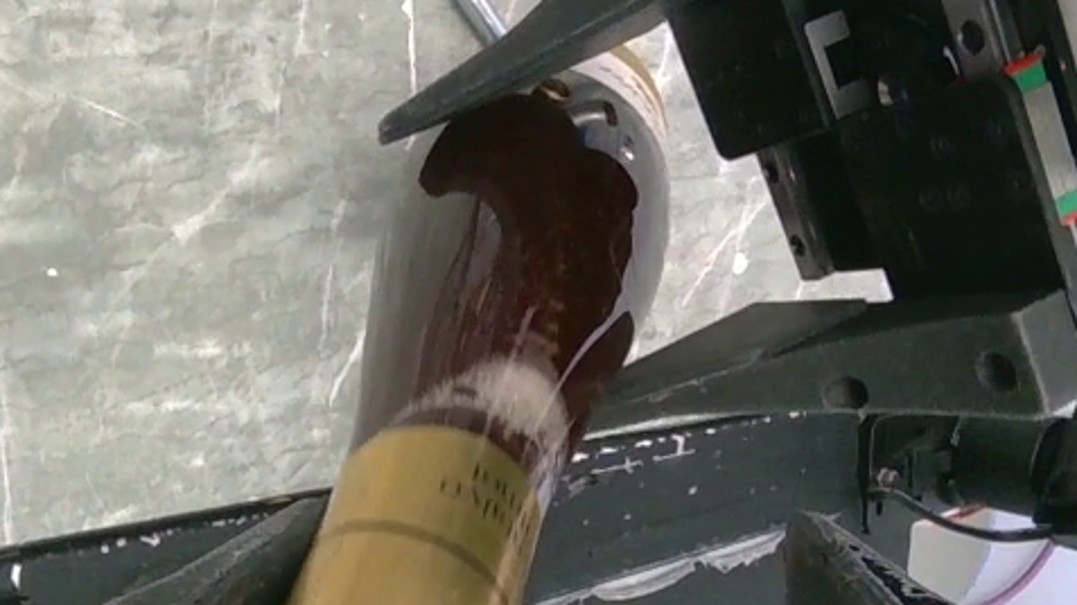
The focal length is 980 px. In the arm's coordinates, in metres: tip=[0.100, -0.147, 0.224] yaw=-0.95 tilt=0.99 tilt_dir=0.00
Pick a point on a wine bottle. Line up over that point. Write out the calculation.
Wine bottle: pixel (518, 272)
Spot straight below the gripper: (142, 393)
Error right in the picture ≈ 0.013 m
Error up in the picture ≈ 0.039 m
Picture right, in the arm's axes = (cos(yaw), sin(yaw)) = (cos(-0.95), sin(-0.95)) = (0.582, -0.813)
Picture up, in the arm's axes = (-sin(yaw), cos(yaw)) = (0.813, 0.582)
Move = error right · picture right + error up · picture up = 0.013 · (0.582, -0.813) + 0.039 · (0.813, 0.582) = (0.039, 0.012) m
Target = tip + move = (0.100, -0.147) + (0.039, 0.012) = (0.139, -0.135) m
Distance to move = √(0.039² + 0.012²) = 0.041 m
Lined up before moving (within 0.02 m)? 0.041 ≥ 0.02, so no
